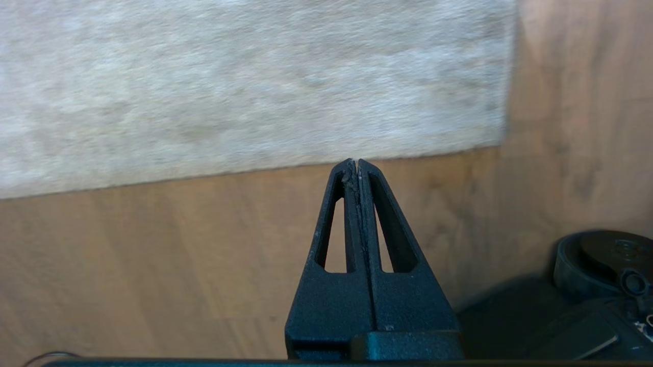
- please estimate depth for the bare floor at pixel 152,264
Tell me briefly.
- About 582 mm.
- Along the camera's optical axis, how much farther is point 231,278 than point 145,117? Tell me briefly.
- Roughly 123 mm.
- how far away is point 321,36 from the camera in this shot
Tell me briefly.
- Around 400 mm.
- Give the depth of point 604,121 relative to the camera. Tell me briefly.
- It's about 432 mm away.
